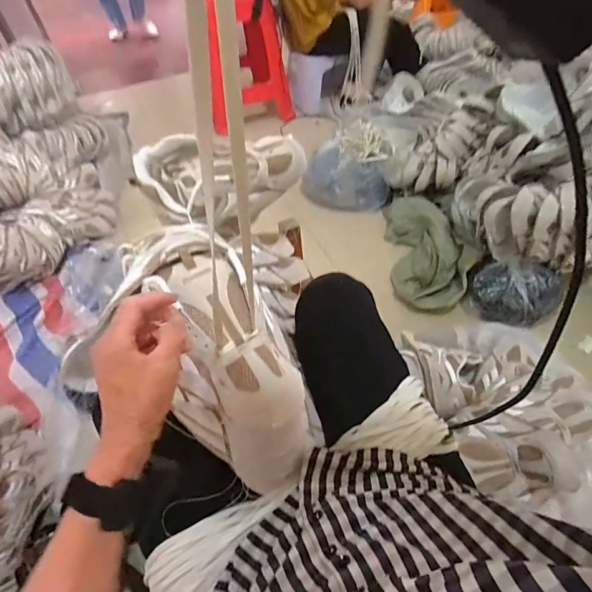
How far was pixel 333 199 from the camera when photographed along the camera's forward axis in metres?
1.433

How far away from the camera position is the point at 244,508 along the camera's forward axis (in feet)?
1.439

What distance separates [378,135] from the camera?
4.541ft

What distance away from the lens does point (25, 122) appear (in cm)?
153.3

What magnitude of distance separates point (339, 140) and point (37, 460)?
135.2 cm

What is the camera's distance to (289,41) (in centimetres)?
190.2

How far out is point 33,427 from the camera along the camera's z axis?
969mm

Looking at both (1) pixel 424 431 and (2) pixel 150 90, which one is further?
(2) pixel 150 90

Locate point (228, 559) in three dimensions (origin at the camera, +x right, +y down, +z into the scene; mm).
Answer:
(-73, 285, 390)

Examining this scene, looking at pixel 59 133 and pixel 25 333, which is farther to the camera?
pixel 59 133

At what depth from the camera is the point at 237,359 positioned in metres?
0.398

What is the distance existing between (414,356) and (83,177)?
4.419 ft

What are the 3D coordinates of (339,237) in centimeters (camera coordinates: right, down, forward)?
(15.6, -20.1, 132.1)

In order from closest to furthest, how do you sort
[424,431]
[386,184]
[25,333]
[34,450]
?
[424,431]
[34,450]
[25,333]
[386,184]

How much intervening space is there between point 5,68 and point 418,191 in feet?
5.120

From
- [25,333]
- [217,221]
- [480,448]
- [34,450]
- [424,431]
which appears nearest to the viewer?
[424,431]

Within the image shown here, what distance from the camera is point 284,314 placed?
2.068 ft

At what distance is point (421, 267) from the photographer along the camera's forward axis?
1170mm

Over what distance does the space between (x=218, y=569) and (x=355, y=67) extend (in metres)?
2.059

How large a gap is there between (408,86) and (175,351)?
1939 mm

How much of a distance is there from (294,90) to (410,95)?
2.020 ft

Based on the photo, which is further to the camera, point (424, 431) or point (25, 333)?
point (25, 333)

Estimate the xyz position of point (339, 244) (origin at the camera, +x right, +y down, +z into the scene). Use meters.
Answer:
(0.152, -0.177, 1.303)
